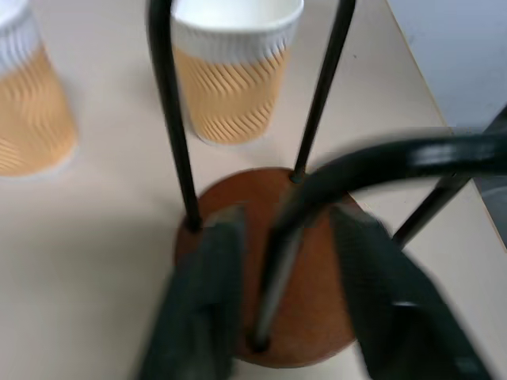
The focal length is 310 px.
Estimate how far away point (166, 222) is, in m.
0.177
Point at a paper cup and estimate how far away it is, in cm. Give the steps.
Location: (37, 134)
Opposite edges: (37, 28), (37, 172)
Size in pixels = 172 - 28 = 144 px
Actual size ~ 8.1 cm
Depth = focal length * actual size / size in pixels = 310 * 8.1 / 144 = 17.4 cm
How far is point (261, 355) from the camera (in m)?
0.129
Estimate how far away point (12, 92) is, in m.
0.145
